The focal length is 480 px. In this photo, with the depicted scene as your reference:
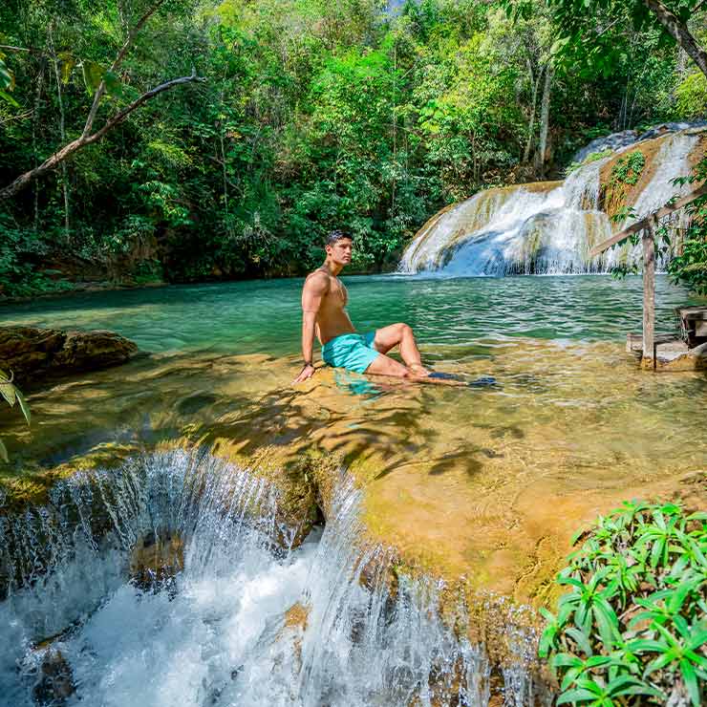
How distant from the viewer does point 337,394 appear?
170 inches

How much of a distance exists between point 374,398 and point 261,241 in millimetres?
15710

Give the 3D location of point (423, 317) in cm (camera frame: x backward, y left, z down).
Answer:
(-905, -132, -67)

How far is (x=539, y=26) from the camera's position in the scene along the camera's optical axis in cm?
2092

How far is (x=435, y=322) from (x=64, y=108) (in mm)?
14653

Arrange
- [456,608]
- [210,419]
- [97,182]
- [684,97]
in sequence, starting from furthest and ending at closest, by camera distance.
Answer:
[684,97] → [97,182] → [210,419] → [456,608]

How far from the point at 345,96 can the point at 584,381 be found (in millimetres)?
21365

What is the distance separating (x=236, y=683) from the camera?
2545 millimetres

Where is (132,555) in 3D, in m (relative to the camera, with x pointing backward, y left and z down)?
(-3.38, 1.55, 1.42)

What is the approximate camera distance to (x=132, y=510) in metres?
3.45

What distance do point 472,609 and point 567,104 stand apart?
33.0 m

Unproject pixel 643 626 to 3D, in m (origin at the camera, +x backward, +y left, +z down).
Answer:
(-1.64, -0.99, 0.93)

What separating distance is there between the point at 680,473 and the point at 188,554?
309 cm

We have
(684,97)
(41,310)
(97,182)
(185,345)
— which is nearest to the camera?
(185,345)

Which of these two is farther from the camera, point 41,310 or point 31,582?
point 41,310

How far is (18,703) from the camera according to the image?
8.50 ft

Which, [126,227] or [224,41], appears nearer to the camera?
[126,227]

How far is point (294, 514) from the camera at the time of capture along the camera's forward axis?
10.2ft

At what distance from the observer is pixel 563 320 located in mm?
7910

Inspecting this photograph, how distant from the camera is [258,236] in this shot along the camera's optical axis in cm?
1820

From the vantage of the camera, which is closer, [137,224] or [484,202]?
[137,224]

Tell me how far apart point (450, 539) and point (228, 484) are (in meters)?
1.72

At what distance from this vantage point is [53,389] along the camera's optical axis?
16.0ft
